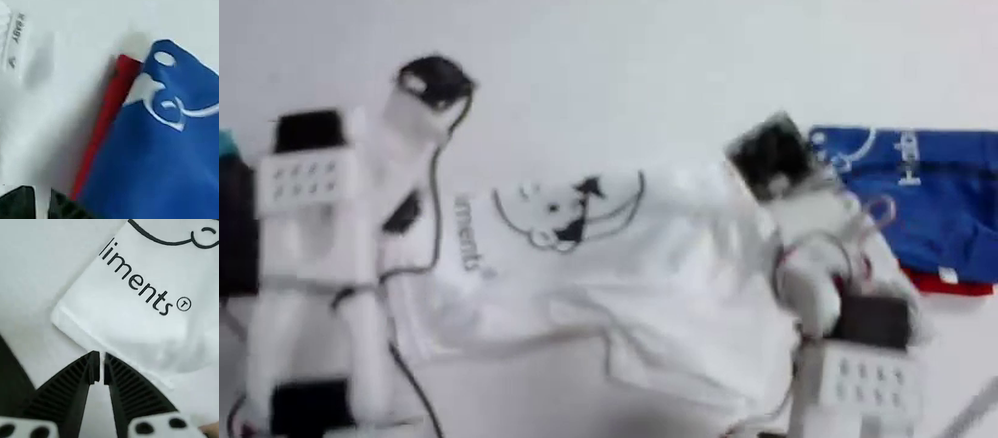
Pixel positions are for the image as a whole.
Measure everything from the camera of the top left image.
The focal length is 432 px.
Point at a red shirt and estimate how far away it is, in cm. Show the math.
Pixel: (105, 125)
Opposite edges: (81, 192), (130, 57)
Size in pixels = sqrt((130 - 81)^2 + (192 - 57)^2) = 144 px
Real size: about 9.1 cm
Distance from the camera = focal length * real size / size in pixels = 432 * 9.1 / 144 = 27.3 cm
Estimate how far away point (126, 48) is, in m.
0.286
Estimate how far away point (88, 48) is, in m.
0.274
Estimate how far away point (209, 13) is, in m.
0.319
